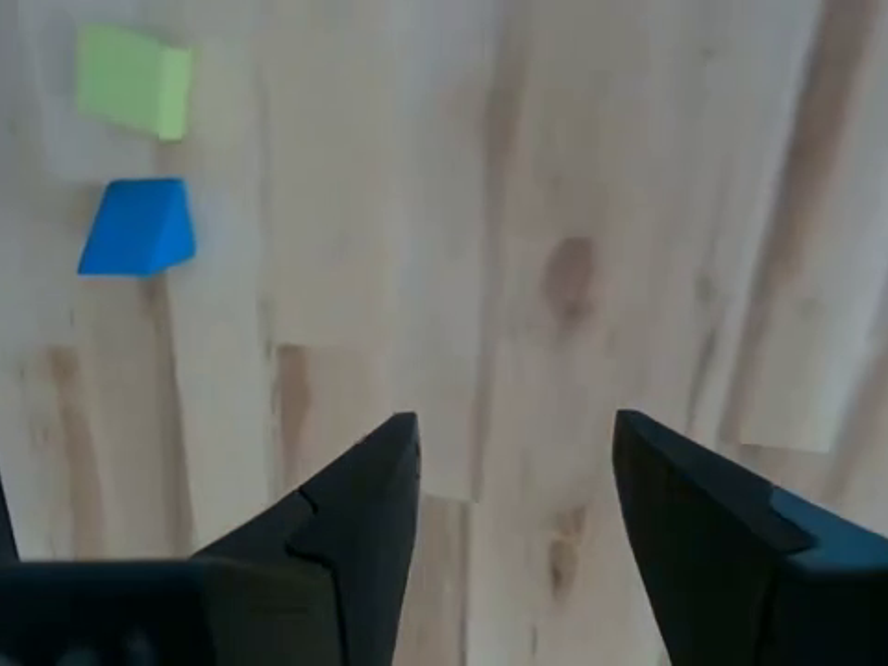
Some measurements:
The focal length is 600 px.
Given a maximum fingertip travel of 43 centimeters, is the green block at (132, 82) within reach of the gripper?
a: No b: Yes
b
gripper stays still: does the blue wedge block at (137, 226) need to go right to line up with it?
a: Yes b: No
a
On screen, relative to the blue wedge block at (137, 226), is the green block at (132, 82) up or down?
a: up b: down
a
